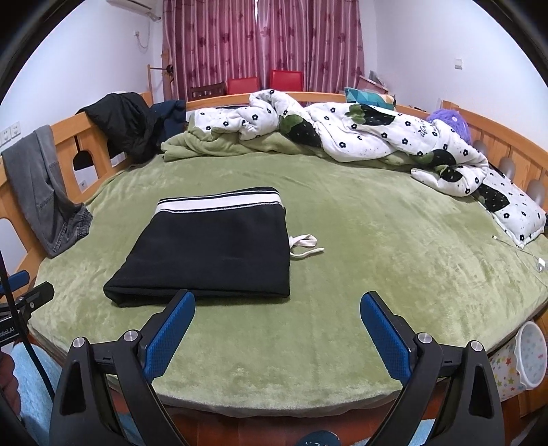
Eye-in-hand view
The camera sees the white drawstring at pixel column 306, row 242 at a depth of 413 mm.
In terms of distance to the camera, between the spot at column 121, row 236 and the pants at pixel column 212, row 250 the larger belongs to the spot at column 121, row 236.
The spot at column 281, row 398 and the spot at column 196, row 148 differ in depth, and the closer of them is the spot at column 281, row 398.
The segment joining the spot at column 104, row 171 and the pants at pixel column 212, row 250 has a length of 864 mm.
